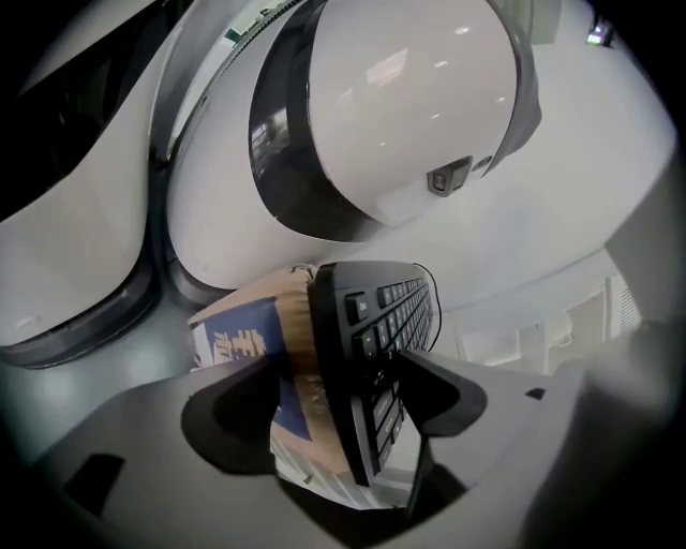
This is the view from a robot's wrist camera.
Find the distance between the keyboard located at <375, 353> and the camera. In centimeters, please.
~9.8 cm
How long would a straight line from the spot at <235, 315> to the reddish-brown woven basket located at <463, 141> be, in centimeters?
This photo doesn't show any reddish-brown woven basket.
does the spot at <414, 172> sit closer to the lens than the spot at <294, 403> does
True or false?
false
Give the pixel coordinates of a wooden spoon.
This photo doesn't show any wooden spoon.
